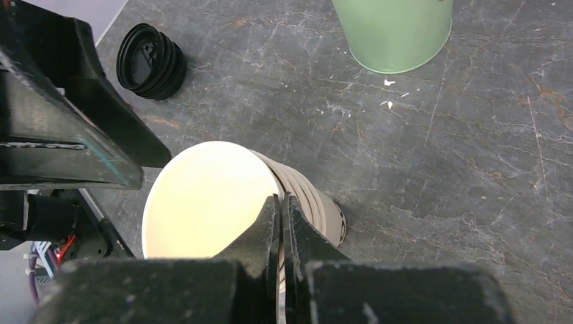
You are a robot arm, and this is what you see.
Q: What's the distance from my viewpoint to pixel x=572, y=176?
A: 25.1 cm
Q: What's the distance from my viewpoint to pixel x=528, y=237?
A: 25.1 cm
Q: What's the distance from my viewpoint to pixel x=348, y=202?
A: 31.7 cm
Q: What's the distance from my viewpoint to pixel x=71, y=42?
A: 22.1 cm
